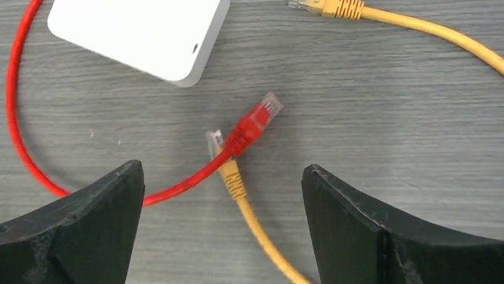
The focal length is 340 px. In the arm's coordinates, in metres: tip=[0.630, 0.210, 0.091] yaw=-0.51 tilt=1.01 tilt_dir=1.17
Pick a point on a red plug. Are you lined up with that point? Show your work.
Red plug: pixel (252, 124)
Where the gripper would land, going straight down: (237, 170)
Gap right in the image ≈ 0.010 m
Gap up in the image ≈ 0.026 m
Image right, in the arm's axes = (cos(yaw), sin(yaw)) = (cos(-0.51), sin(-0.51)) = (0.873, -0.488)
Image up, in the arm's axes = (-sin(yaw), cos(yaw)) = (0.488, 0.873)
Move = gap right * image right + gap up * image up = 0.010 * (0.873, -0.488) + 0.026 * (0.488, 0.873) = (0.021, 0.018) m
Target = tip + move = (0.630, 0.210) + (0.021, 0.018) = (0.651, 0.228) m
Distance to move = sqrt(0.021^2 + 0.018^2) = 0.028 m
Lined up (within 0.02 m)? 0.028 >= 0.02, so no
